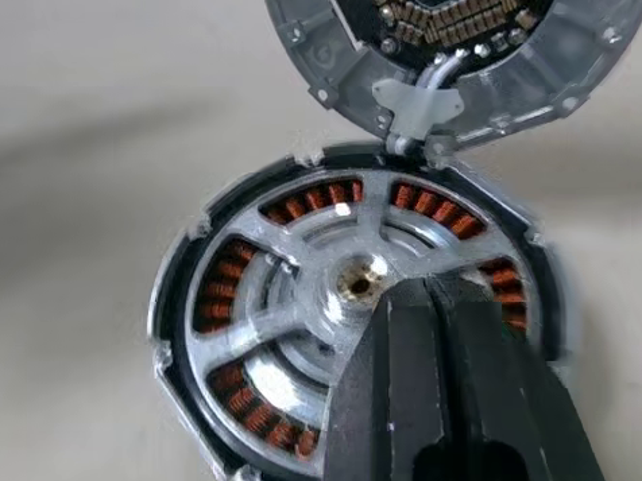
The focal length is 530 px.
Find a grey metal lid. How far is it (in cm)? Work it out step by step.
Position in the image: (505, 78)
Edges: (279, 35), (633, 35)
Apparent span = 633 − 279 = 354 px
Physical span ≈ 7.8 cm
Distance from the camera = focal length × physical span / apparent span = 530 × 7.8 / 354 = 11.7 cm
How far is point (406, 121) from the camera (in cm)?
12.1
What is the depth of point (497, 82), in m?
0.121
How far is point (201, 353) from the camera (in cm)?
10.2
